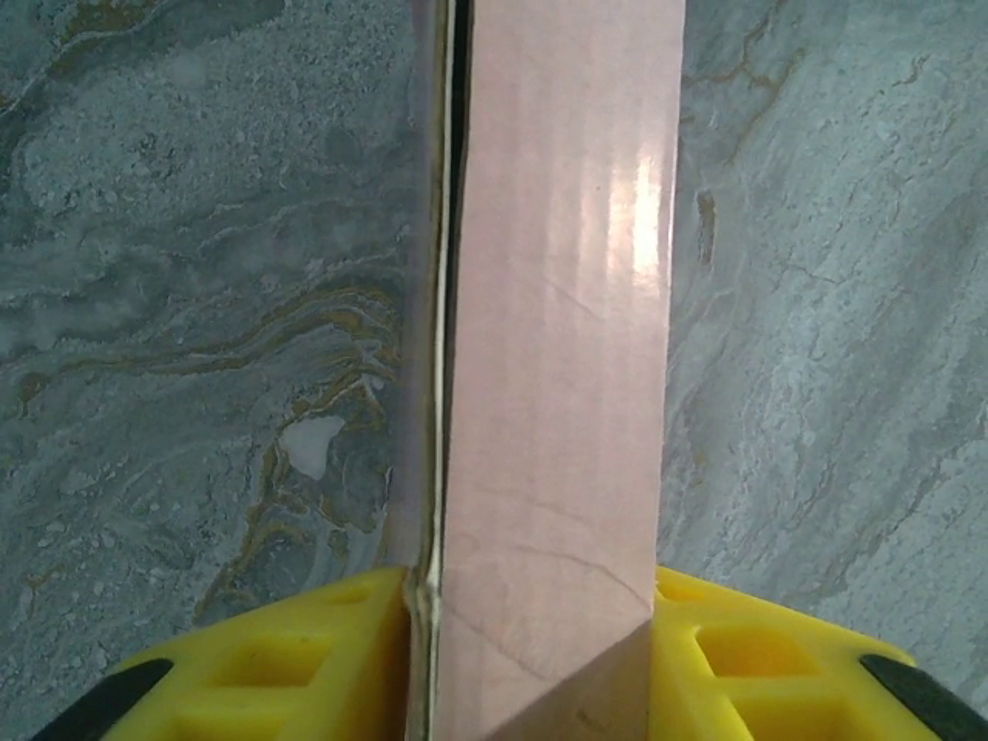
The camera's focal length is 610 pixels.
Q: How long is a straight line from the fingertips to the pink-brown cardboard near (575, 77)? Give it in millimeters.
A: About 73 mm
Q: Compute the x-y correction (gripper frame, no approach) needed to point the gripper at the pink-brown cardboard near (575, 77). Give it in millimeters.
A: 7 mm to the right, 72 mm up
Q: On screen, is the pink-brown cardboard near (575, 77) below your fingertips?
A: No
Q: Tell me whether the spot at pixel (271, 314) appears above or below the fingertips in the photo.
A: Above
